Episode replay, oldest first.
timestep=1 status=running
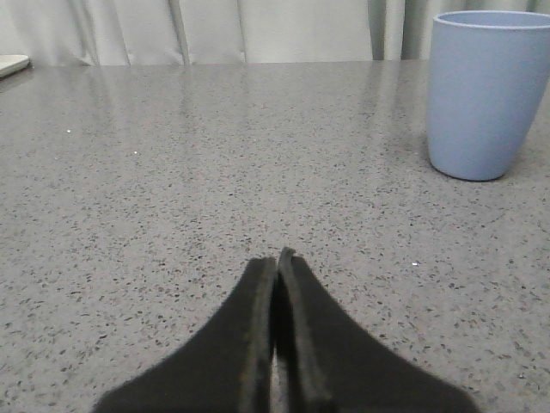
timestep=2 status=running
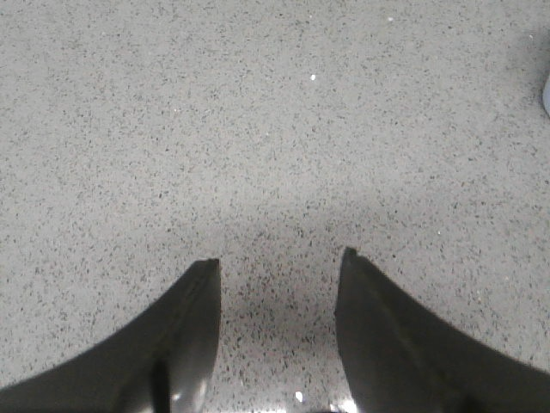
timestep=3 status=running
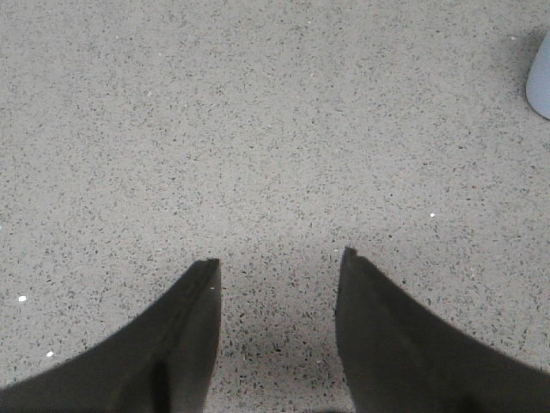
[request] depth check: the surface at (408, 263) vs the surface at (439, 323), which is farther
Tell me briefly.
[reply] It's the surface at (408, 263).
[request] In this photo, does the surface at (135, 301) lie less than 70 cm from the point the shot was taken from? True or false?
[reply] True
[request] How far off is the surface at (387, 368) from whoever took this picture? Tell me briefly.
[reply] It's 8.4 cm away.
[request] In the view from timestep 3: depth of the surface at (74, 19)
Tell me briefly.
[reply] That's 41.4 cm.
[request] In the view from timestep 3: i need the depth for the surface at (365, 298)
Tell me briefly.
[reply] It's about 9.8 cm away.
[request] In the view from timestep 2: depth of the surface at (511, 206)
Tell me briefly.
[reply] 29.8 cm.
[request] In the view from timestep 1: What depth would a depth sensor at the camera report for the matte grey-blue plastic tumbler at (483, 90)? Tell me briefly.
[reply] Somewhere near 26.0 cm.
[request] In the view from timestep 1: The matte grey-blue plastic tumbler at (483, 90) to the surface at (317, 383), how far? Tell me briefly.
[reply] Around 24.7 cm.
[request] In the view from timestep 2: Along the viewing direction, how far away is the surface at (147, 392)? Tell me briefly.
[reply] Close to 6.8 cm.
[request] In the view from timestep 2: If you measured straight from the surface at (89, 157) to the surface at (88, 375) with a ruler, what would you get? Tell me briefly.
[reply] It comes to 29.8 cm.
